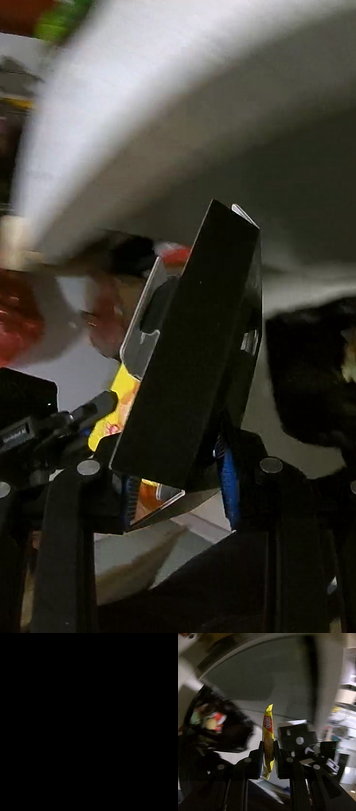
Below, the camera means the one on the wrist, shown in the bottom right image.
Q1. Please report the distance between the lens and the yellow Nabati wafer packet at x=268, y=728.
A1. The yellow Nabati wafer packet at x=268, y=728 appears at a camera distance of 5.2 inches.

Q2. How far does the surface at x=296, y=651 lie from the point of view of this shot?
A2. In this image, the depth of the surface at x=296, y=651 is roughly 5.0 inches.

Q3. Nearer to camera: the surface at x=230, y=684, or the surface at x=284, y=668?
A3. Depth-wise, of the surface at x=230, y=684 and the surface at x=284, y=668, the nearer is the surface at x=284, y=668.

Q4. I'd like the distance from the camera to the surface at x=250, y=748.
A4. The z-distance from the camera to the surface at x=250, y=748 is 45.3 inches.

Q5. Of the surface at x=234, y=671 and the surface at x=316, y=687, which is a longer way from the camera?
A5. Of the surface at x=234, y=671 and the surface at x=316, y=687, the one sitting further away is the surface at x=234, y=671.

Q6. Can you tell how far the surface at x=343, y=732 is from the camera?
A6. The distance from the camera to the surface at x=343, y=732 comes out to 49.6 inches.

